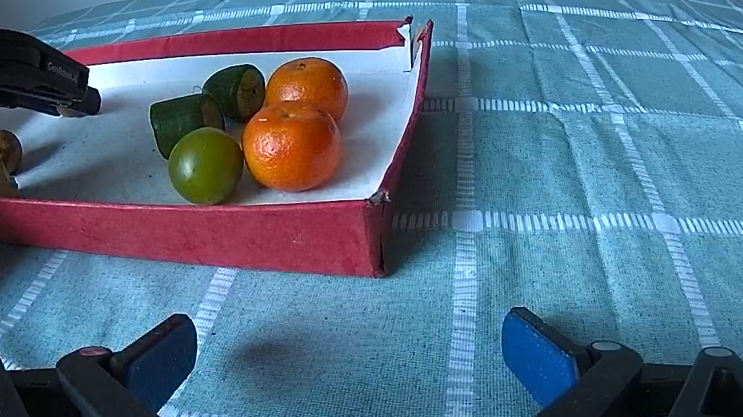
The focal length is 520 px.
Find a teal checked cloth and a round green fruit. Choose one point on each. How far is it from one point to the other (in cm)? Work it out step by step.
Teal checked cloth: pixel (631, 166), depth ≈ 22.7 cm
Round green fruit: pixel (205, 166), depth ≈ 21.6 cm
Offset across the image ≈ 20.0 cm
Depth offset = 22.7 - 21.6 = 1.1 cm
Total distance = sqrt(offset across the image^2 + depth offset^2) = sqrt(20.0^2 + 1.1^2) = 20.0 cm
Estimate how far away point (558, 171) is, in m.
0.230
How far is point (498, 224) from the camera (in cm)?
20.4
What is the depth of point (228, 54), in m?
0.342
